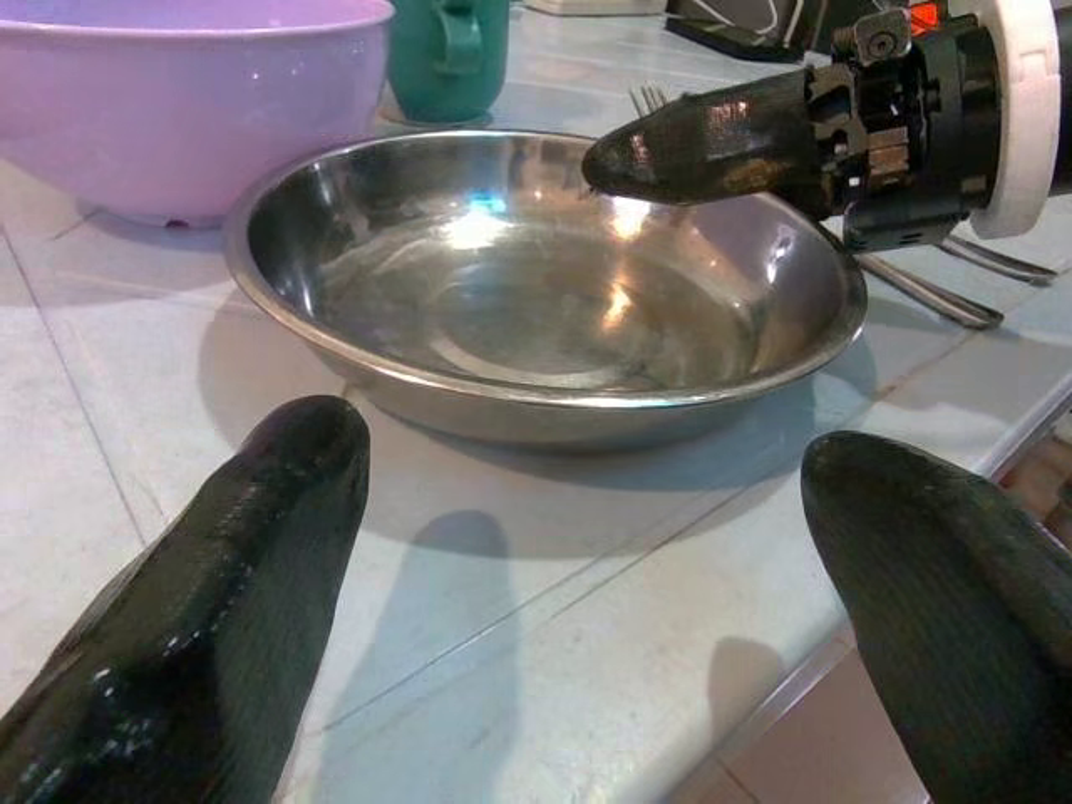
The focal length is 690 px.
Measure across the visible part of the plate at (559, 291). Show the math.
True size ≈ 13.8 cm
Endpoints: (230, 269), (865, 312)
Size in the image = √((865 − 230)² + (312 − 269)²) = 636 px
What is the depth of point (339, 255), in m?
0.204
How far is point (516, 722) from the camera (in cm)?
10.8
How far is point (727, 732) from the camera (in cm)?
11.2
